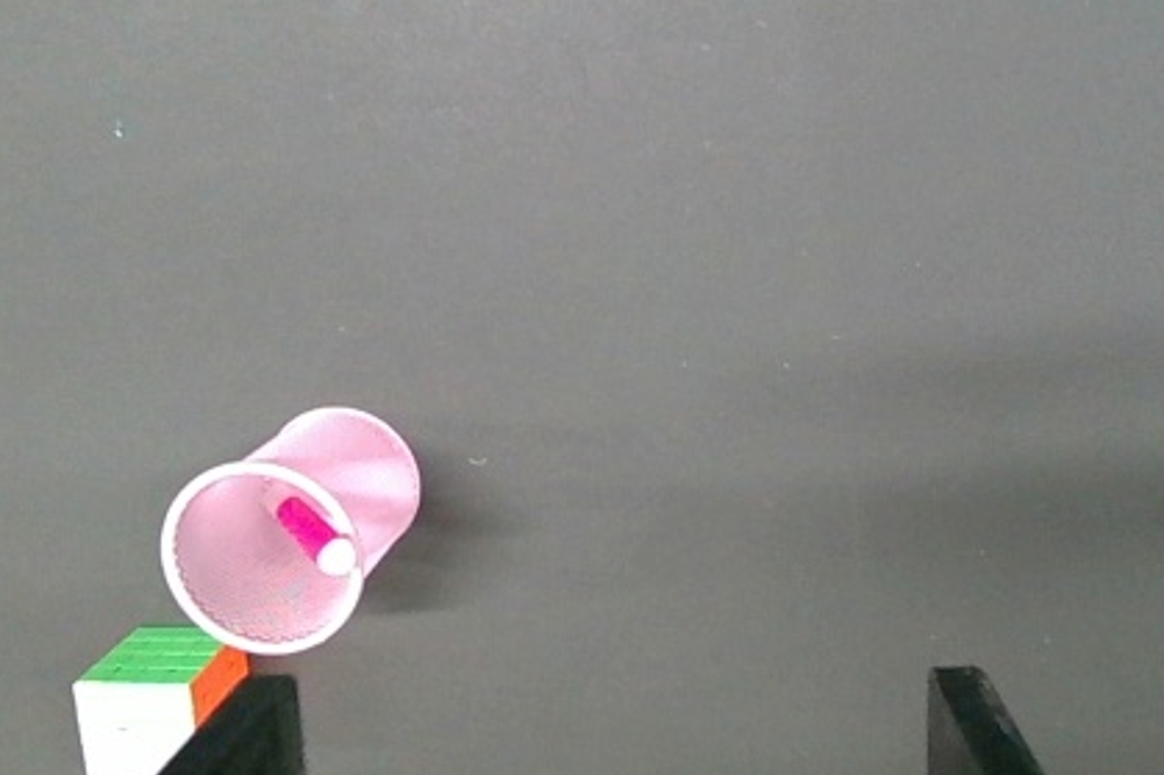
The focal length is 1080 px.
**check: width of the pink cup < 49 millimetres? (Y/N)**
N

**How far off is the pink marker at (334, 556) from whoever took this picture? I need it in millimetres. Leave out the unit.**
452

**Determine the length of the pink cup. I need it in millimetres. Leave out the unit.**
125

